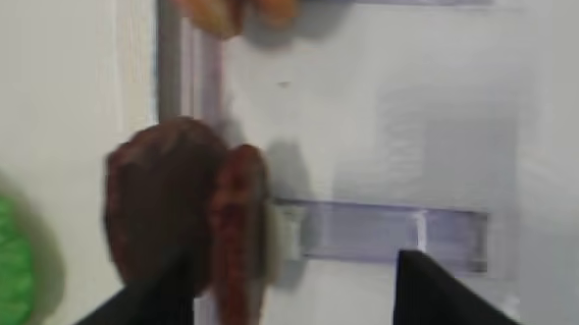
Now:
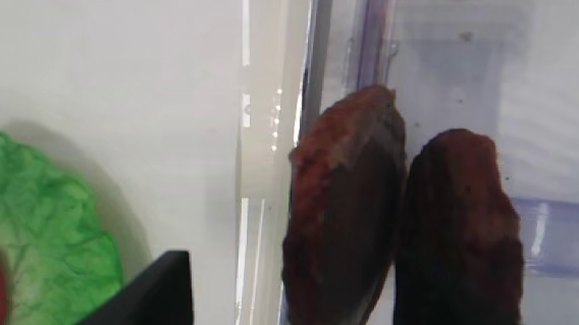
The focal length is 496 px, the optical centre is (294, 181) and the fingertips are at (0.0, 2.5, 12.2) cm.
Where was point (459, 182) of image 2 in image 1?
[222, 172]
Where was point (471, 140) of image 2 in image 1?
[243, 146]
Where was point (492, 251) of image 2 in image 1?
[224, 211]
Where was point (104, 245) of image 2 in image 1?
[19, 245]
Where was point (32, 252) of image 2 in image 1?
out of view
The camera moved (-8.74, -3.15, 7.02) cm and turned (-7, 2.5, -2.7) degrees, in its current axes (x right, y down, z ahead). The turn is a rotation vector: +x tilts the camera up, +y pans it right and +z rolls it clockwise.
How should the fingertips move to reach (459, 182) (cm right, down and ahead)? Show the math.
Same point in image 1: (222, 172)
Lens distortion: small
With the camera's turn undone = (222, 172) rotated by (7, -2.5, 2.7) degrees = (201, 107)
Disparity in x = 201 - 459 = -258 px
Pixels from centre = 201 - 294 = -93 px
Depth = (focal length * move right - pixels from centre * move ahead) / disparity = (496 * (-8.74) - (-93) * 7.02) / (-258) = (-4335.04 - (-652.86)) / (-258) = -3682.18 / (-258) = 14.3 cm
Right of the camera = (x - centre x) * depth / focal length = (459 - 294) * 14.3 / 496 = 4.8 cm
Down from the camera = (y - centre y) * depth / focal length = (182 - 181) * 14.3 / 496 = 0.0 cm
From the fingertips = (right, down, depth) - fingertips = (4.8, 0.0, 14.3) - (0.0, 2.5, 12.2) = (4.8, -2.5, 2.1) cm
Between the fingers? no
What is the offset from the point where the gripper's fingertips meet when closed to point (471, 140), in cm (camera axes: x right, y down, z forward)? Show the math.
Same point in image 1: (243, 146)
Lens distortion: small
With the camera's turn undone = (243, 146) rotated by (7, -2.5, 2.7) degrees = (223, 81)
Disparity in x = 223 - 471 = -248 px
Pixels from centre = 223 - 294 = -71 px
Depth = (focal length * move right - pixels from centre * move ahead) / disparity = (496 * (-8.74) - (-71) * 7.02) / (-248) = (-4335.04 - (-498.42)) / (-248) = -3836.62 / (-248) = 15.5 cm
Right of the camera = (x - centre x) * depth / focal length = (471 - 294) * 15.5 / 496 = 5.5 cm
Down from the camera = (y - centre y) * depth / focal length = (140 - 181) * 15.5 / 496 = -1.3 cm
From the fingertips = (right, down, depth) - fingertips = (5.5, -1.3, 15.5) - (0.0, 2.5, 12.2) = (5.5, -3.8, 3.3) cm
Between the fingers? no
